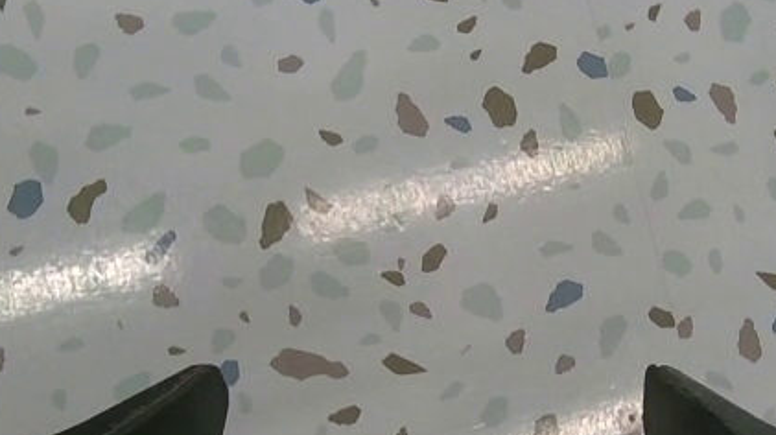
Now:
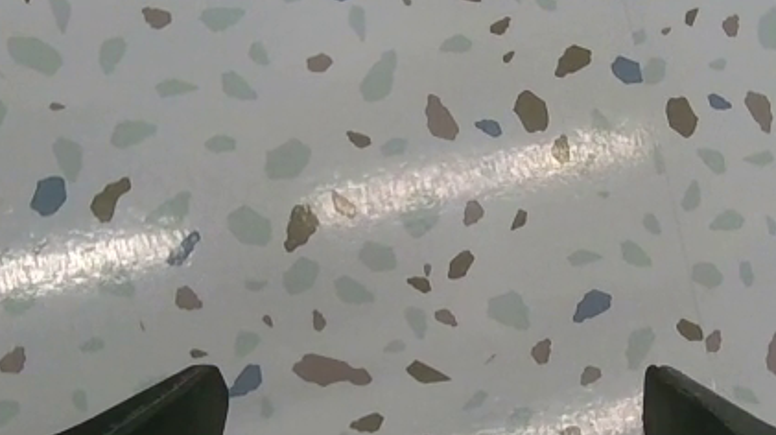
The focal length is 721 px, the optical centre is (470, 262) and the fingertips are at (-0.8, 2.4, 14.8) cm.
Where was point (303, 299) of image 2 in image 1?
[279, 295]
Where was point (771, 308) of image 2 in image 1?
[741, 294]
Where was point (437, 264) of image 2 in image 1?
[411, 258]
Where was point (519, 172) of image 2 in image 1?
[489, 165]
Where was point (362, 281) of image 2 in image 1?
[337, 276]
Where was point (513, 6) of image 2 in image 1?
[479, 5]
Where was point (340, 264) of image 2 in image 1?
[314, 260]
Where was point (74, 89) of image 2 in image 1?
[49, 94]
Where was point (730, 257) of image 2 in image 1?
[699, 245]
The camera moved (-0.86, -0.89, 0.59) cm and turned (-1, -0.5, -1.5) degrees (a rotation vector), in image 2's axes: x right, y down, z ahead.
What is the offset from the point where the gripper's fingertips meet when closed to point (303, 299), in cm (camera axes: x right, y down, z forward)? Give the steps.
Match in image 1: (279, 295)
Lens distortion: small
Corrected for the turn = (279, 295) rotated by (1, 0.5, 1.5) degrees = (285, 277)
Disparity in y = 277 - 299 = -22 px
Pixels from centre = 277 - 262 = 15 px
Depth = (focal length × move down - pixels from centre × move ahead) / disparity = (721 × (-0.89) - 15 × 0.59) / (-22) = (-641.69 - 8.85) / (-22) = -650.54 / (-22) = 29.6 cm
Right of the camera = (x - centre x) × depth / focal length = (303 - 470) × 29.6 / 721 = -6.9 cm
Down from the camera = (y - centre y) × depth / focal length = (299 - 262) × 29.6 / 721 = 1.5 cm
From the fingertips = (right, down, depth) - fingertips = (-6.9, 1.5, 29.6) - (-0.8, 2.4, 14.8) = (-6.1, -0.9, 14.8) cm
If I closed now, would that point be between the fingertips? no
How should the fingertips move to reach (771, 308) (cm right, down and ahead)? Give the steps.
Match in image 1: (741, 294)
Lens distortion: small
Corrected for the turn = (741, 294) rotated by (1, 0.5, 1.5) degrees = (747, 289)
Disparity in x = 747 - 771 = -24 px
Pixels from centre = 747 - 470 = 277 px
Depth = (focal length × move right - pixels from centre × move ahead) / disparity = (721 × (-0.86) - 277 × 0.59) / (-24) = (-620.06 - 163.43) / (-24) = -783.49 / (-24) = 32.6 cm
Right of the camera = (x - centre x) × depth / focal length = (771 - 470) × 32.6 / 721 = 13.6 cm
Down from the camera = (y - centre y) × depth / focal length = (308 - 262) × 32.6 / 721 = 2.1 cm
From the fingertips = (right, down, depth) - fingertips = (13.6, 2.1, 32.6) - (-0.8, 2.4, 14.8) = (14.4, -0.3, 17.8) cm
If I closed now, would that point be between the fingertips? no
